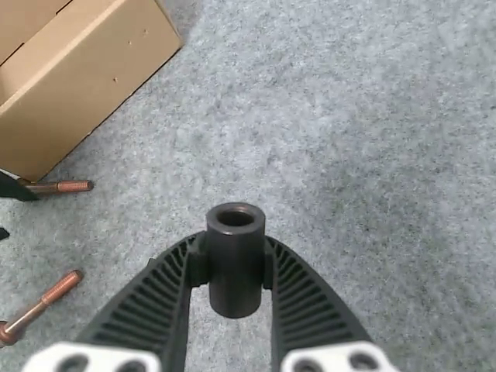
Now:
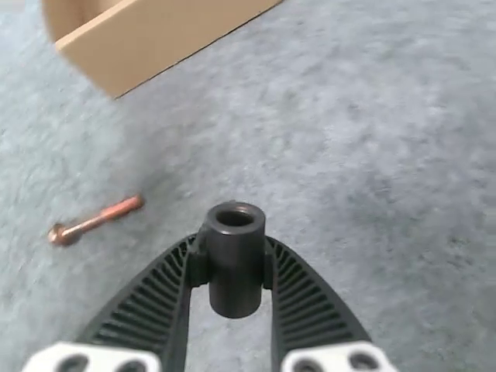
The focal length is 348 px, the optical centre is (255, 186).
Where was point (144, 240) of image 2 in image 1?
[90, 313]
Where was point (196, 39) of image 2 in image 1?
[100, 107]
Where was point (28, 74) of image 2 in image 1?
out of view
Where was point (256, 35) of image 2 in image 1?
[157, 90]
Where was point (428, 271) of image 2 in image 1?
[352, 263]
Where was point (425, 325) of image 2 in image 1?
[363, 314]
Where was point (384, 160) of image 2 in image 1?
[292, 173]
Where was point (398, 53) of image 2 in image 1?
[282, 78]
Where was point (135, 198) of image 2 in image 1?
[74, 273]
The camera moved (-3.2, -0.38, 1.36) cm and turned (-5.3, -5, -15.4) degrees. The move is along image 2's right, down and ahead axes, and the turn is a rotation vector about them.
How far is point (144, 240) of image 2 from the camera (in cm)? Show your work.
Match in image 1: (90, 313)
Lens distortion: small
Without the rotation = (90, 313) rotated by (5.3, 5, 15.4) degrees = (107, 233)
Disparity in x = 107 - 144 = -37 px
Pixels from centre = 107 - 255 = -148 px
Depth = (focal length * move right - pixels from centre * move ahead) / disparity = (348 * (-3.2) - (-148) * 1.36) / (-37) = (-1113.6 - (-201.28)) / (-37) = -912.32 / (-37) = 24.7 cm
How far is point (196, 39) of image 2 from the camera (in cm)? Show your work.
Match in image 1: (100, 107)
Lens distortion: small
Without the rotation = (100, 107) rotated by (5.3, 5, 15.4) degrees = (161, 41)
Disparity in x = 161 - 196 = -35 px
Pixels from centre = 161 - 255 = -94 px
Depth = (focal length * move right - pixels from centre * move ahead) / disparity = (348 * (-3.2) - (-94) * 1.36) / (-35) = (-1113.6 - (-127.84)) / (-35) = -985.76 / (-35) = 28.2 cm
